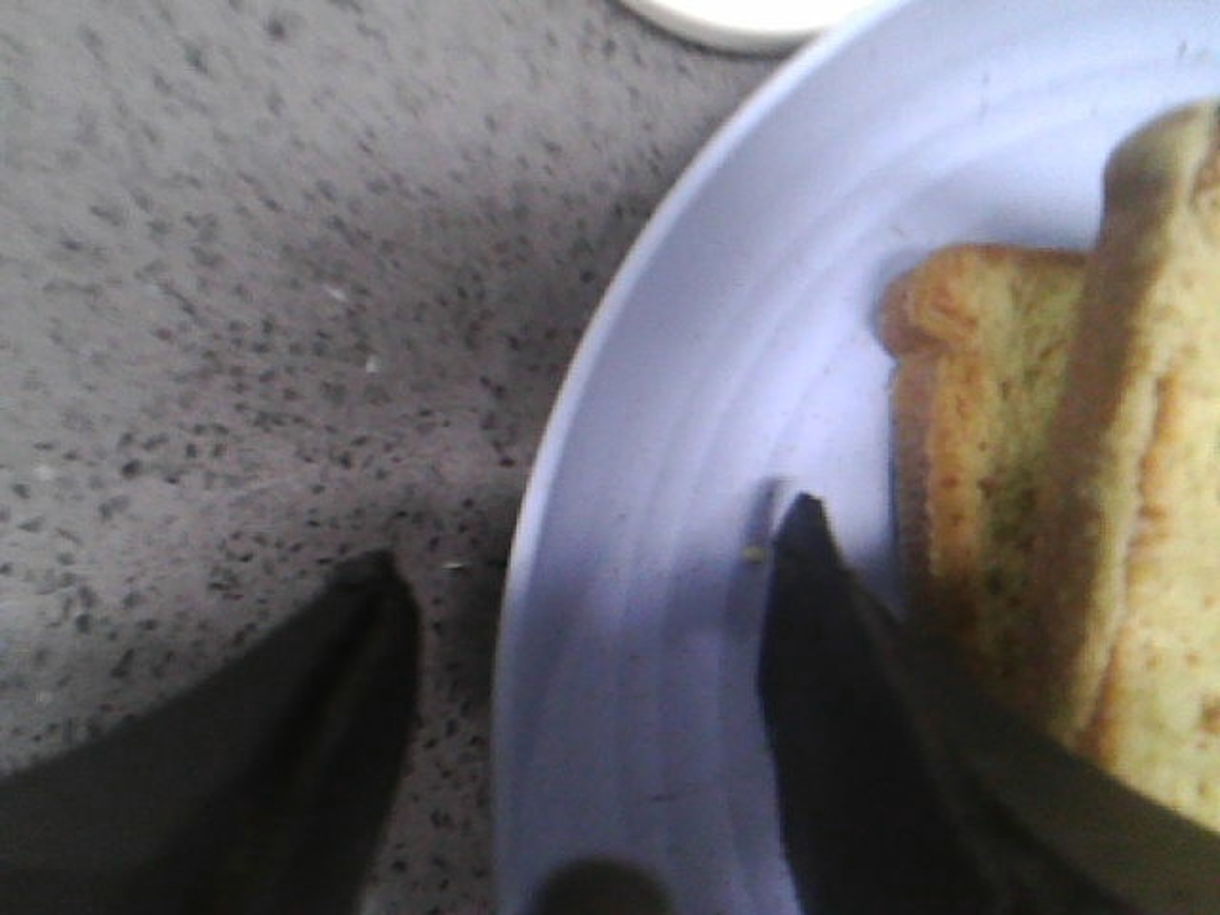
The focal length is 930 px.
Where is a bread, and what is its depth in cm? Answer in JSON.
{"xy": [976, 325], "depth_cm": 12.1}
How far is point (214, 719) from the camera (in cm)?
7.8
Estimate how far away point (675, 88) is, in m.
0.149
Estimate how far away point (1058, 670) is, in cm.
10.4
